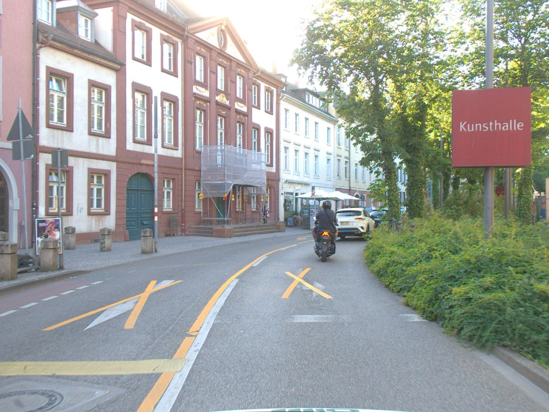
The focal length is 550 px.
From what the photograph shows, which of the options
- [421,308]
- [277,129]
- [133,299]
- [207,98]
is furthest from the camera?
[277,129]

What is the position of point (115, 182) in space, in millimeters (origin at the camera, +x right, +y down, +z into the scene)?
(-7368, -1046, 25872)

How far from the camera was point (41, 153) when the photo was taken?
21723 millimetres

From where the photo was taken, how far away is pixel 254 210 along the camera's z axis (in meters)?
40.4

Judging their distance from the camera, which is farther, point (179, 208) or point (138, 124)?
point (179, 208)

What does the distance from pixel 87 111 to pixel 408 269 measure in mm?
18773

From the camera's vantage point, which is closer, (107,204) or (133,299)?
(133,299)

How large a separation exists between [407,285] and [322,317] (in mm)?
2462

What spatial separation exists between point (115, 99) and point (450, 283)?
71.5 ft

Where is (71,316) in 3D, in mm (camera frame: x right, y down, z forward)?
(-2941, 1520, 8116)

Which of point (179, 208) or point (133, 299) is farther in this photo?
point (179, 208)

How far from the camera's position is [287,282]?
11332 mm

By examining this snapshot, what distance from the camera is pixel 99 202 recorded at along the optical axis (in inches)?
995

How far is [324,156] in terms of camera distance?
55.2 m

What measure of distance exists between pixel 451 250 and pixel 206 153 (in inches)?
985

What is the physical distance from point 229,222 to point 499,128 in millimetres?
26530

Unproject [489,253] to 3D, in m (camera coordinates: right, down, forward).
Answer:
(2.88, 0.61, 7.37)

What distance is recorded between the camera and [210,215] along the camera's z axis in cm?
3330

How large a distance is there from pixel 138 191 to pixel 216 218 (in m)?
6.01

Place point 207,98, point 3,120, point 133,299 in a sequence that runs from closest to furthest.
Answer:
1. point 133,299
2. point 3,120
3. point 207,98

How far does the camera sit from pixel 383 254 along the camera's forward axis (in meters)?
12.3

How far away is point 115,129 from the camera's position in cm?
2583

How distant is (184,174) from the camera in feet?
102
